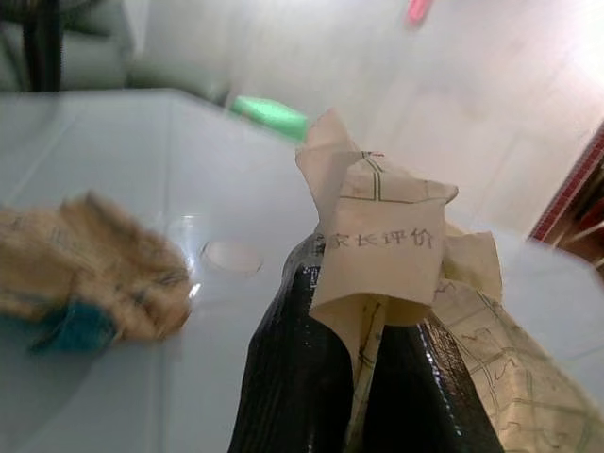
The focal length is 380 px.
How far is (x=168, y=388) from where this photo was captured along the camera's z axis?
0.181 metres

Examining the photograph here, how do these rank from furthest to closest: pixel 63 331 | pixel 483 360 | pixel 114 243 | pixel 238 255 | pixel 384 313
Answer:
1. pixel 238 255
2. pixel 114 243
3. pixel 63 331
4. pixel 483 360
5. pixel 384 313

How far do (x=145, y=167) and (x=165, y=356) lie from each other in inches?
9.95

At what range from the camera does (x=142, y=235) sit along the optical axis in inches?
9.10

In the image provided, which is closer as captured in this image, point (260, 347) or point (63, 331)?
point (260, 347)

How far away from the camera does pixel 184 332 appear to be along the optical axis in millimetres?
214

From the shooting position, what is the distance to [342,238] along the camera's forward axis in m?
0.064

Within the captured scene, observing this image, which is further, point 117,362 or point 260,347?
point 117,362

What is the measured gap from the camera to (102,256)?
202 mm

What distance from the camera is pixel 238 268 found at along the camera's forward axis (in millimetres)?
287

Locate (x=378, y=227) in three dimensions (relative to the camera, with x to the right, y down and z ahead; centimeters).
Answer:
(1.3, 0.1, 6.4)

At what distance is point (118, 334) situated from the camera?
16.3 cm

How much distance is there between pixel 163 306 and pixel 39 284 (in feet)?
0.186

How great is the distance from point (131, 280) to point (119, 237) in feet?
0.160

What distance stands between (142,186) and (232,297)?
0.166 metres

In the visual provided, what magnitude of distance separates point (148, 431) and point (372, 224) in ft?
0.489

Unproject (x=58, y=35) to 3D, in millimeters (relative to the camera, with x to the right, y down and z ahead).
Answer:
(-517, -398, 811)

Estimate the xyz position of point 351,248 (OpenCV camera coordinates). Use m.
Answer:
(0.008, 0.004, 0.063)

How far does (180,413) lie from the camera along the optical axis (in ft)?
0.560

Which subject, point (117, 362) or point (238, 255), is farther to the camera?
point (238, 255)

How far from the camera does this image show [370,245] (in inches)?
2.45

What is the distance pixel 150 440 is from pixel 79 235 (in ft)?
0.389

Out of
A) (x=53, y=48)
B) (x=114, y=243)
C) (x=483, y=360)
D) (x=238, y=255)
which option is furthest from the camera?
(x=53, y=48)
